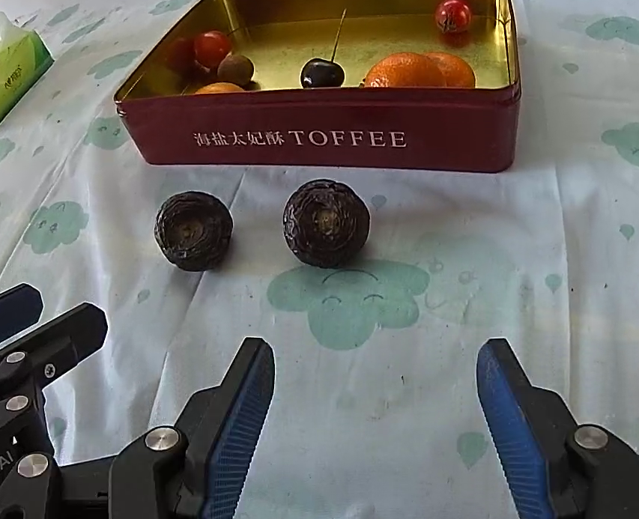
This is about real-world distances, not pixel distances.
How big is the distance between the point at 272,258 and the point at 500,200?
0.113m

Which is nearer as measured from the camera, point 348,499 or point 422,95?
point 348,499

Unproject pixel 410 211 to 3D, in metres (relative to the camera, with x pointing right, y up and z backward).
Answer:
(0.044, 0.023, -0.218)

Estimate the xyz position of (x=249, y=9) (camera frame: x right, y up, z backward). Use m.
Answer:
(-0.066, 0.215, -0.356)

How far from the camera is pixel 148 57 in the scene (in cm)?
27.8

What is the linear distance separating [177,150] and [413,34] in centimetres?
19.4

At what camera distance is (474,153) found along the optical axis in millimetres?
213

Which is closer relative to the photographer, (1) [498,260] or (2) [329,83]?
(1) [498,260]

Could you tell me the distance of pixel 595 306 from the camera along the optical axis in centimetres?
16.7

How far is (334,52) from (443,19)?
0.279ft

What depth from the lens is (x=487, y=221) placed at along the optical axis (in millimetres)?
204

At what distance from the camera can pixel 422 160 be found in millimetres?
227

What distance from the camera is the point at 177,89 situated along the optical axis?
31.8 centimetres

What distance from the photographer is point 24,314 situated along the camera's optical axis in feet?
0.578

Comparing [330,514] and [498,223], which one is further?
[498,223]

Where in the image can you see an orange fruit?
(220,88)

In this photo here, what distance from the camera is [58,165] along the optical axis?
319 millimetres

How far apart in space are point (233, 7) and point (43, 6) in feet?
2.701
